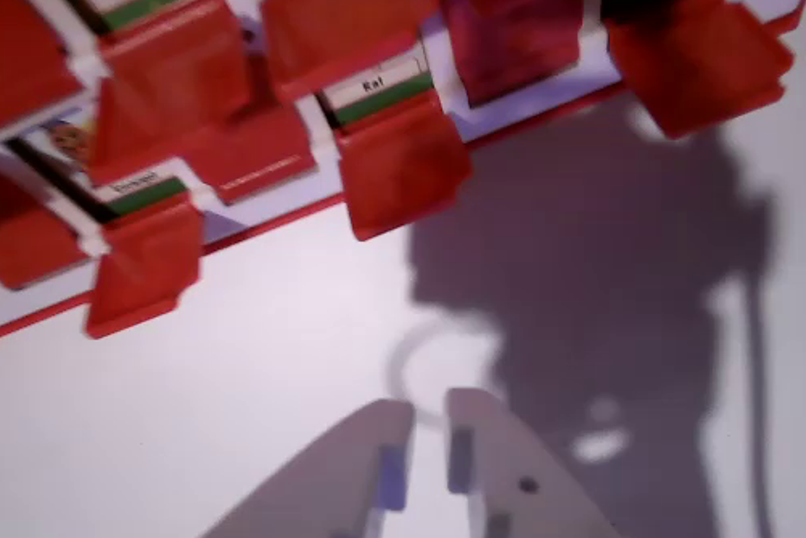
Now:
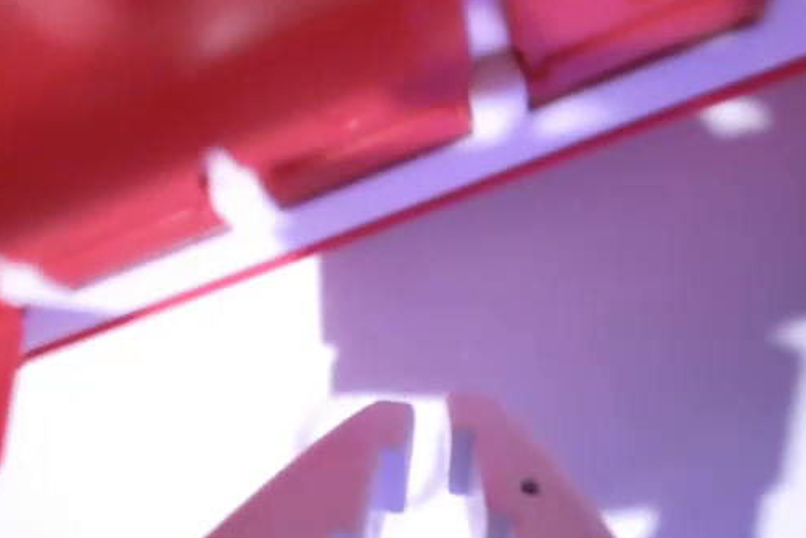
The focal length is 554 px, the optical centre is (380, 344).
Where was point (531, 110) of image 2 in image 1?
[472, 108]
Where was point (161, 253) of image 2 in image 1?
[276, 184]
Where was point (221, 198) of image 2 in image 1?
[313, 150]
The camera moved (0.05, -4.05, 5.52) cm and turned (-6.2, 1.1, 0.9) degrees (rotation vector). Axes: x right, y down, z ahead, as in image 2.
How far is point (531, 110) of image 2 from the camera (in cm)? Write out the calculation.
Match in image 1: (472, 108)
Lens distortion: small
Corrected for the turn = (472, 108) rotated by (6.2, -1.1, -0.9) degrees = (461, 33)
Shift in y = 33 - 110 = -77 px
Pixels from centre = 33 - 344 = -311 px
Depth = (focal length * move down - pixels from centre * move ahead) / shift = (554 * (-4.05) - (-311) * 5.52) / (-77) = (-2243.7 - (-1716.72)) / (-77) = -526.98 / (-77) = 6.8 cm
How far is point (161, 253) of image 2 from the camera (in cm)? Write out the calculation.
Match in image 1: (276, 184)
Lens distortion: small
Corrected for the turn = (276, 184) rotated by (6.2, -1.1, -0.9) degrees = (258, 118)
Shift in y = 118 - 253 = -135 px
Pixels from centre = 118 - 344 = -226 px
Depth = (focal length * move down - pixels from centre * move ahead) / shift = (554 * (-4.05) - (-226) * 5.52) / (-135) = (-2243.7 - (-1247.52)) / (-135) = -996.18 / (-135) = 7.4 cm
